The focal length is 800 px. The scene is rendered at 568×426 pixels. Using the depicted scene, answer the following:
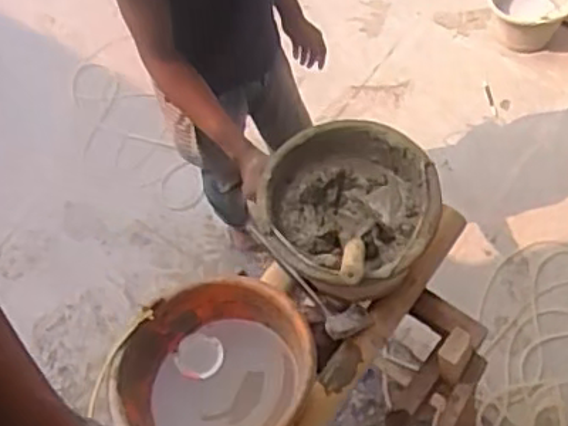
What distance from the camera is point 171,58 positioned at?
135.7 cm

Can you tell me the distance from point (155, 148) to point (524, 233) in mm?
1136

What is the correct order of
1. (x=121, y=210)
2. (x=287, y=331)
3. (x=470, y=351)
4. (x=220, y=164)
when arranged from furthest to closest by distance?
(x=121, y=210), (x=220, y=164), (x=470, y=351), (x=287, y=331)

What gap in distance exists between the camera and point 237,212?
84.21 inches

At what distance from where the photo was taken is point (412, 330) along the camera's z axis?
2.185m

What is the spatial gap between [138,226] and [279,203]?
1.204 metres

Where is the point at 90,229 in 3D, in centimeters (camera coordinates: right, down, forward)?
(-56.4, 4.7, 238.4)

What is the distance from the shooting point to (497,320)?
220.9 centimetres

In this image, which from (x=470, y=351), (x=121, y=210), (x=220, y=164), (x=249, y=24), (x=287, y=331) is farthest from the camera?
(x=121, y=210)

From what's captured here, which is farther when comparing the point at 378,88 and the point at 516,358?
the point at 378,88

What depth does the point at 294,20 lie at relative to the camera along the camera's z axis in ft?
5.593

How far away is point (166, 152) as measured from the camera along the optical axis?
242.3 centimetres

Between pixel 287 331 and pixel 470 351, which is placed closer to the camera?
pixel 287 331

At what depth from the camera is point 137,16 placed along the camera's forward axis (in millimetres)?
1319

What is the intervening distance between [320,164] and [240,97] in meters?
0.451

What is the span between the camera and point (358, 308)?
4.174ft

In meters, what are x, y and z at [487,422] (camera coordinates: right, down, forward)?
(0.528, 0.544, 2.044)

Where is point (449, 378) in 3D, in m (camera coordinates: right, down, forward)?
(0.268, 0.268, 1.280)

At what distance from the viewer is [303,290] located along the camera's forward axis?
1.294 meters

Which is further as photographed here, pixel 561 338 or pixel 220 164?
pixel 561 338

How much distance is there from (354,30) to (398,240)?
1.553m

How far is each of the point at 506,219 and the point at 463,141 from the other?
0.968 feet

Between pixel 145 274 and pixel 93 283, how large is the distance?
0.144 meters
